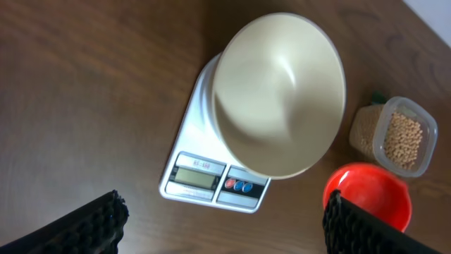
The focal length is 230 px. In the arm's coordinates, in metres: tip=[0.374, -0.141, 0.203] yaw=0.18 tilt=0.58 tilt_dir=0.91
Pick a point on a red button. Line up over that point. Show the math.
Red button: pixel (229, 184)
Where the gripper would land: (151, 141)
Gap right in the picture ≈ 0.098 m
Gap up in the picture ≈ -0.063 m
Picture right, in the arm's axes = (cos(yaw), sin(yaw)) = (cos(0.18), sin(0.18)) = (0.984, 0.179)
Picture up, in the arm's axes = (-sin(yaw), cos(yaw)) = (-0.179, 0.984)
Move = gap right × picture right + gap up × picture up = 0.098 × (0.984, 0.179) + (-0.063) × (-0.179, 0.984) = (0.108, -0.044) m
New position = tip + move = (0.374, -0.141) + (0.108, -0.044) = (0.482, -0.185) m
Distance to move = √(0.108² + (-0.044)²) = 0.117 m
Lined up already (within 0.02 m)? 0.117 ≥ 0.02, so no
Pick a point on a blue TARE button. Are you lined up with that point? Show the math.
Blue TARE button: pixel (248, 186)
Where the gripper would land: (151, 141)
Gap right in the picture ≈ 0.128 m
Gap up in the picture ≈ -0.070 m
Picture right, in the arm's axes = (cos(yaw), sin(yaw)) = (cos(0.18), sin(0.18)) = (0.984, 0.179)
Picture up, in the arm's axes = (-sin(yaw), cos(yaw)) = (-0.179, 0.984)
Move = gap right × picture right + gap up × picture up = 0.128 × (0.984, 0.179) + (-0.070) × (-0.179, 0.984) = (0.138, -0.046) m
New position = tip + move = (0.374, -0.141) + (0.138, -0.046) = (0.512, -0.187) m
Distance to move = √(0.138² + (-0.046)²) = 0.145 m
Lined up (within 0.02 m)? 0.145 ≥ 0.02, so no
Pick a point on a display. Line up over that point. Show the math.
Display: pixel (198, 179)
Where the gripper would land: (151, 141)
Gap right in the picture ≈ 0.054 m
Gap up in the picture ≈ -0.050 m
Picture right, in the arm's axes = (cos(yaw), sin(yaw)) = (cos(0.18), sin(0.18)) = (0.984, 0.179)
Picture up, in the arm's axes = (-sin(yaw), cos(yaw)) = (-0.179, 0.984)
Move = gap right × picture right + gap up × picture up = 0.054 × (0.984, 0.179) + (-0.050) × (-0.179, 0.984) = (0.062, -0.040) m
New position = tip + move = (0.374, -0.141) + (0.062, -0.040) = (0.436, -0.181) m
Distance to move = √(0.062² + (-0.040)²) = 0.074 m
Lined up already (within 0.02 m)? 0.074 ≥ 0.02, so no
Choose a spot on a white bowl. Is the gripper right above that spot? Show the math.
White bowl: pixel (279, 89)
Where the gripper would land: (151, 141)
Gap right in the picture ≈ 0.156 m
Gap up in the picture ≈ 0.067 m
Picture right, in the arm's axes = (cos(yaw), sin(yaw)) = (cos(0.18), sin(0.18)) = (0.984, 0.179)
Picture up, in the arm's axes = (-sin(yaw), cos(yaw)) = (-0.179, 0.984)
Move = gap right × picture right + gap up × picture up = 0.156 × (0.984, 0.179) + 0.067 × (-0.179, 0.984) = (0.142, 0.094) m
New position = tip + move = (0.374, -0.141) + (0.142, 0.094) = (0.516, -0.047) m
Distance to move = √(0.142² + 0.094²) = 0.170 m
Lined up (within 0.02 m)? 0.170 ≥ 0.02, so no
